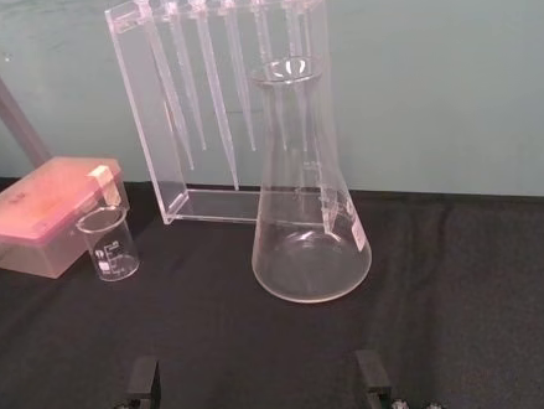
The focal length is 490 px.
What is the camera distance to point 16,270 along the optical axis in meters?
0.410

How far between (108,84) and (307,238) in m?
0.560

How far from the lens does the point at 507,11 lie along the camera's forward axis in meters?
0.566

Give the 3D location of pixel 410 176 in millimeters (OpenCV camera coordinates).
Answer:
(195, -40, 710)

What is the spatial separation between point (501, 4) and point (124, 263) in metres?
0.496

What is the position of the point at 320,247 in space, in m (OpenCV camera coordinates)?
(0.035, 0.031, 0.362)

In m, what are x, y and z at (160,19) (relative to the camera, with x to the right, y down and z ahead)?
(-0.084, -0.140, 0.360)

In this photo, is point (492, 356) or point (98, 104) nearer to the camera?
point (492, 356)

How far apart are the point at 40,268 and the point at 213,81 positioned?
0.212 m

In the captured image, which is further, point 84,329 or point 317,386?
point 84,329

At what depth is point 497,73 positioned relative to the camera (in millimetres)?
604

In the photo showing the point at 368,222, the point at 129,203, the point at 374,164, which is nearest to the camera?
the point at 368,222

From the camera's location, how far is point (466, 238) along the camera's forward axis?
1.227ft

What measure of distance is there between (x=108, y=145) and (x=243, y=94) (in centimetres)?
54.9

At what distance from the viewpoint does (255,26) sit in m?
0.371

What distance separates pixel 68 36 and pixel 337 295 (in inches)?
25.79

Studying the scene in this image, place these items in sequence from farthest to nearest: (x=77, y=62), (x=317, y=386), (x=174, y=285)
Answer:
(x=77, y=62) → (x=174, y=285) → (x=317, y=386)

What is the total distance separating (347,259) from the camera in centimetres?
34.8

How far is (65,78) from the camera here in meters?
0.805

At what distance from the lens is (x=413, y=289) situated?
13.20 inches

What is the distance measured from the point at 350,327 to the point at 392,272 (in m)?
0.061

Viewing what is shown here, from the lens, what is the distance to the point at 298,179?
1.056 feet

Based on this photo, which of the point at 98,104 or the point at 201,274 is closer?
the point at 201,274
